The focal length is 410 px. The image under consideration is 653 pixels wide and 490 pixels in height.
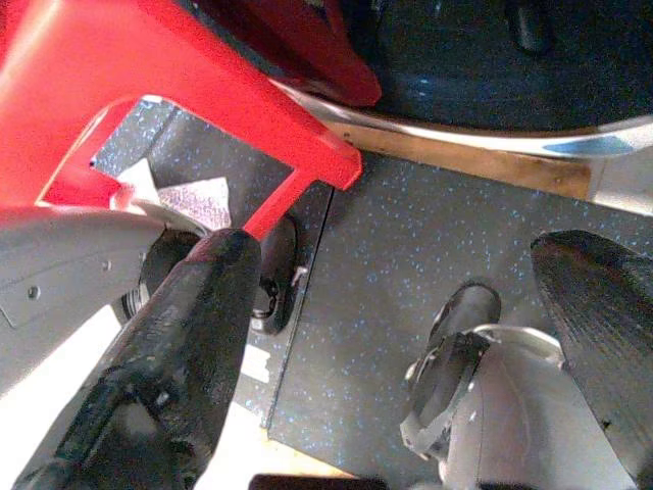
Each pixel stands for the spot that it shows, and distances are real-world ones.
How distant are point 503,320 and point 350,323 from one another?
21.6cm

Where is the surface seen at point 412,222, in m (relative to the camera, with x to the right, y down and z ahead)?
(0.123, -0.025, 0.602)

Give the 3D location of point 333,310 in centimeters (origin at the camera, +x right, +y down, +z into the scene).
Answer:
(0.7, 10.9, 63.0)

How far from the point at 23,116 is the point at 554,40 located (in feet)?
1.647

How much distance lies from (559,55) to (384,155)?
249 millimetres

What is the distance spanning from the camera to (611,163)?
64.3 cm

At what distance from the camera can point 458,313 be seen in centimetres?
55.3

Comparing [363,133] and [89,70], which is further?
[363,133]

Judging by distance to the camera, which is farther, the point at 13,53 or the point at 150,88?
the point at 150,88

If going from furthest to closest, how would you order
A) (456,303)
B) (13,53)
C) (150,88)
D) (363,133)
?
(363,133), (456,303), (150,88), (13,53)

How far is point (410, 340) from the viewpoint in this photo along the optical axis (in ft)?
1.964

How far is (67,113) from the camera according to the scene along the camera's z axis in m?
0.261

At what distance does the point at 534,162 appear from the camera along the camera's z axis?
0.591 meters

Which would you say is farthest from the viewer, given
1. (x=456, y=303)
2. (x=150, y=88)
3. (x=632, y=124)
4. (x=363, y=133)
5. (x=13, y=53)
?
(x=363, y=133)

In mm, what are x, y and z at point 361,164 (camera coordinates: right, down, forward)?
(50, -112, 624)

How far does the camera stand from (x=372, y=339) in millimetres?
613

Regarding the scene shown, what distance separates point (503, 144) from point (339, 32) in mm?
262

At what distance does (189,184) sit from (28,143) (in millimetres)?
444

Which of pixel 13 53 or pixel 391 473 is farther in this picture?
pixel 391 473

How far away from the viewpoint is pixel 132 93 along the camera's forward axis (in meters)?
0.279

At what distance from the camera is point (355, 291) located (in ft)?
2.036

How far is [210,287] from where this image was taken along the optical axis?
0.070 m

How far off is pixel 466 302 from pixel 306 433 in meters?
0.325
